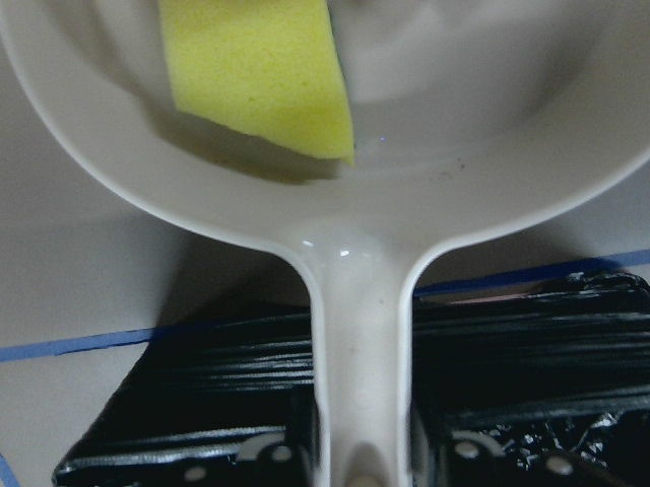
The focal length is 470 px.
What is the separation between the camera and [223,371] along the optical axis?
23.1 centimetres

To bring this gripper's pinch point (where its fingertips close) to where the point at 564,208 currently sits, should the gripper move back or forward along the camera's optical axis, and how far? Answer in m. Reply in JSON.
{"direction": "back", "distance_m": 0.020}

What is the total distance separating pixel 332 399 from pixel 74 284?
193 mm

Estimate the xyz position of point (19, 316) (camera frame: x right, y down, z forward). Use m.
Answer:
(-0.179, 0.042, 0.274)

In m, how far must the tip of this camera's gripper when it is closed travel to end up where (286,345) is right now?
0.089

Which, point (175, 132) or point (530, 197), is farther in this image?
point (175, 132)

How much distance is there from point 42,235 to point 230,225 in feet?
0.538

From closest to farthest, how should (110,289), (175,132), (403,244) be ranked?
(403,244) < (175,132) < (110,289)

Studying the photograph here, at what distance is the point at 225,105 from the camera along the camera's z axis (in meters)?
0.191

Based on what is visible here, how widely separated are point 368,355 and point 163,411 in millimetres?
118

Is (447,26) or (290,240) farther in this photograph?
(447,26)

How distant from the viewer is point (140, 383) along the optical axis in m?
0.232

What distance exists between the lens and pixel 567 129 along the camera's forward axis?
169 millimetres

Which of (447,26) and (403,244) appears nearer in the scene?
(403,244)

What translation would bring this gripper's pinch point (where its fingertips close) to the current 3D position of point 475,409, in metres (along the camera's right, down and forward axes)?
(0.049, 0.010, 0.034)

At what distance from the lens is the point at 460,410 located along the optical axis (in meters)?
0.195

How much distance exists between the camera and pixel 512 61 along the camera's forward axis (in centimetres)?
18.6

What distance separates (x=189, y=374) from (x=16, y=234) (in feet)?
0.409

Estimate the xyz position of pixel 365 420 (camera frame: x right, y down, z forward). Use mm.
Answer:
(12, 53, 143)

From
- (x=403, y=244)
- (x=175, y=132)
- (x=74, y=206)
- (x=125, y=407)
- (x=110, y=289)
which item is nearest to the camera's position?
(x=403, y=244)

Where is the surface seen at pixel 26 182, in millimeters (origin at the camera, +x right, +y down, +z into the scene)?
(-156, -33, 244)

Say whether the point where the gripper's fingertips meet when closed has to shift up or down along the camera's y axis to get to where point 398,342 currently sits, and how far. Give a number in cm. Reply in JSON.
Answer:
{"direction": "up", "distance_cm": 2.9}

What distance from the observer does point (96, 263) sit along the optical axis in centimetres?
26.4

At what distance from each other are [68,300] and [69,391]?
6.6 cm

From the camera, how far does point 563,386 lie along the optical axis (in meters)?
0.200

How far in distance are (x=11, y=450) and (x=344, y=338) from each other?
29.5 cm

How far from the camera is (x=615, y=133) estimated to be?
150mm
